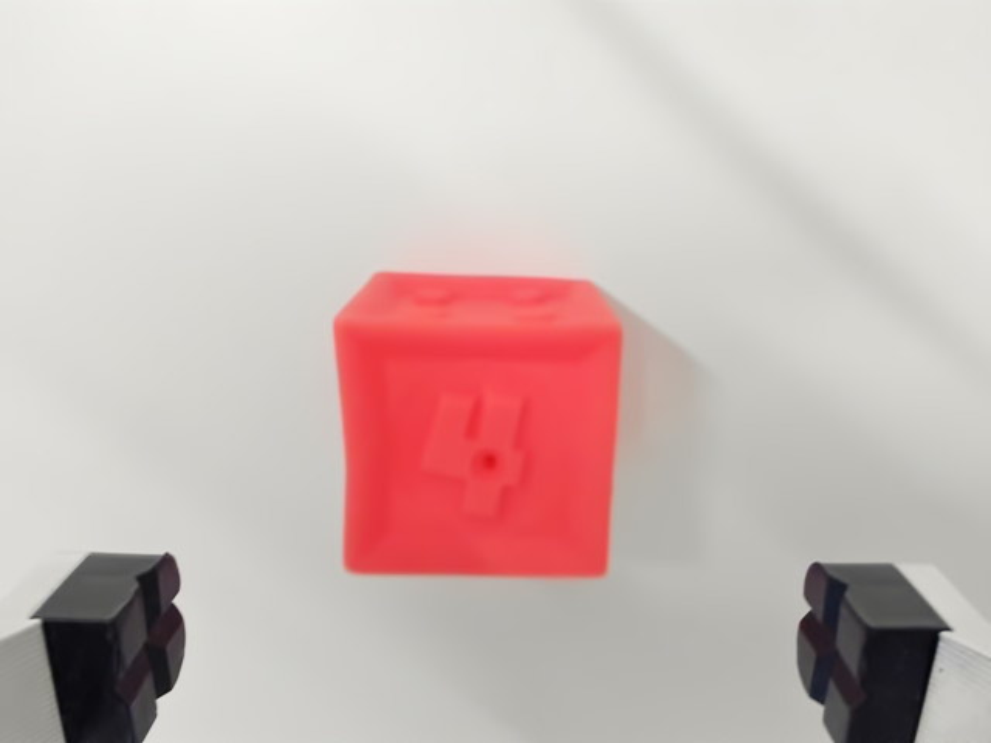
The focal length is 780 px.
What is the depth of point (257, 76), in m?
0.175
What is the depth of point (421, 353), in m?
0.147
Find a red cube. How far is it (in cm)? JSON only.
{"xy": [480, 380], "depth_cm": 15.0}
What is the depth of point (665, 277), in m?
0.189
